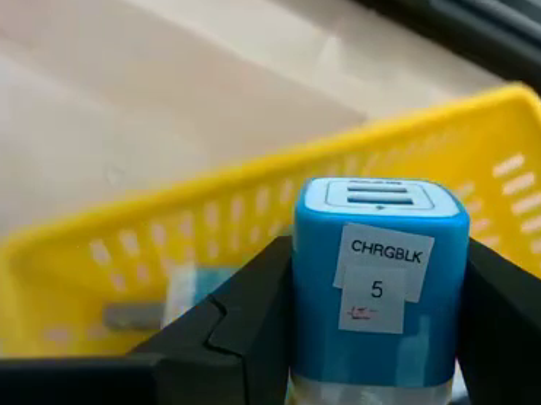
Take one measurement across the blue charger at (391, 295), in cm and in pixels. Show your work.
True size ≈ 3.0 cm
Edges: (294, 290), (458, 299)
Apparent size = √((458 - 294)² + (299 - 290)²) = 164 px
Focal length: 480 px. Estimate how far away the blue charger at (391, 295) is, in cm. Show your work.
Distance from the camera = focal length × true size / apparent size = 480 × 3.0 / 164 = 8.8 cm
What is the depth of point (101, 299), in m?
0.129
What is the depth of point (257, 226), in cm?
13.8
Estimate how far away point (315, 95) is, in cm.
19.7
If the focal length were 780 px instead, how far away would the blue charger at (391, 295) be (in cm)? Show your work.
Distance from the camera = focal length × true size / apparent size = 780 × 3.0 / 164 = 14.3 cm
